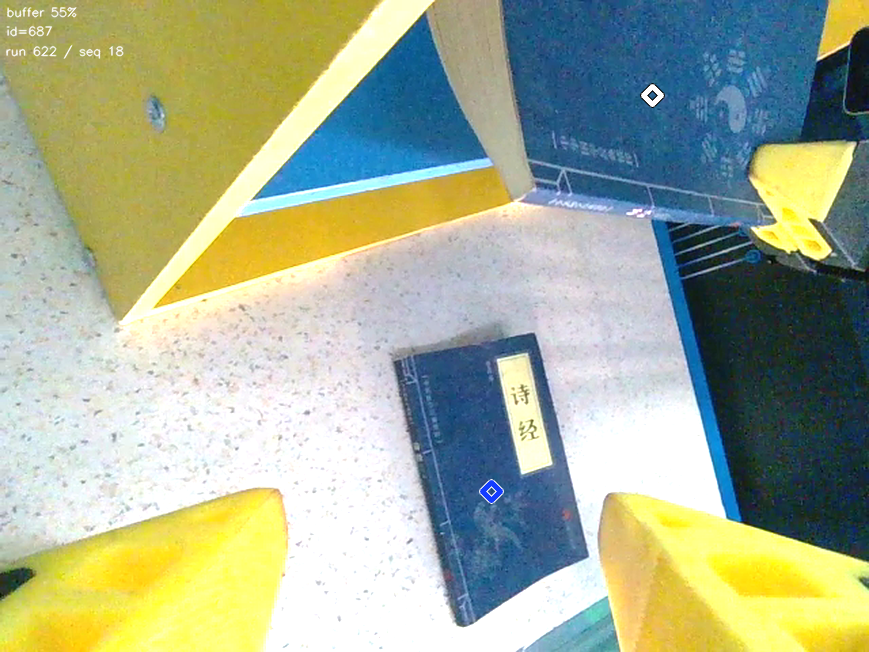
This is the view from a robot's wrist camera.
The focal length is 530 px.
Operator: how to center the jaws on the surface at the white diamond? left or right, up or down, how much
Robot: Right by 7.5cm, up by 6.1cm.
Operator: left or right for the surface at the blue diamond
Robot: Right.
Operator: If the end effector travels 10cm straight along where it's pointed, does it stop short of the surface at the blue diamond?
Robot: Yes.
